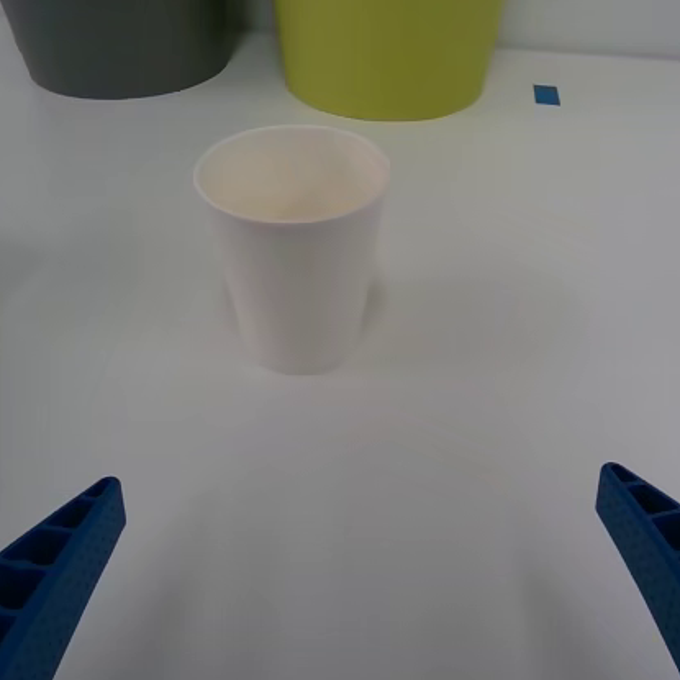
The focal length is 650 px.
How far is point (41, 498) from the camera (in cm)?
21.9
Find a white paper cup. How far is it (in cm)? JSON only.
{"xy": [297, 233], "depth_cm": 20.9}
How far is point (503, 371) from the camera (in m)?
0.273
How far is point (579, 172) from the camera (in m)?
0.406
